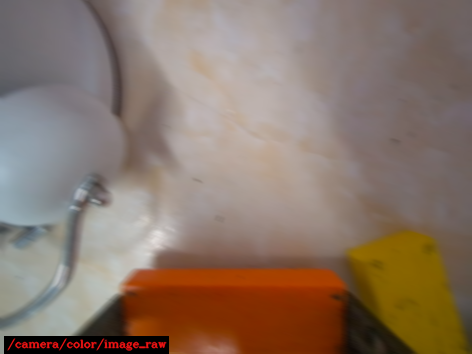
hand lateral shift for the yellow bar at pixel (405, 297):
Right 73 millimetres
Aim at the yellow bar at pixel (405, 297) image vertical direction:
Up
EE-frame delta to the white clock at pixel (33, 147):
Left 52 millimetres, up 71 millimetres, back 6 millimetres
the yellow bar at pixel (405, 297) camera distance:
87 millimetres
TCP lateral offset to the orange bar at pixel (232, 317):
Right 3 millimetres
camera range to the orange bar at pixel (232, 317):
85 millimetres
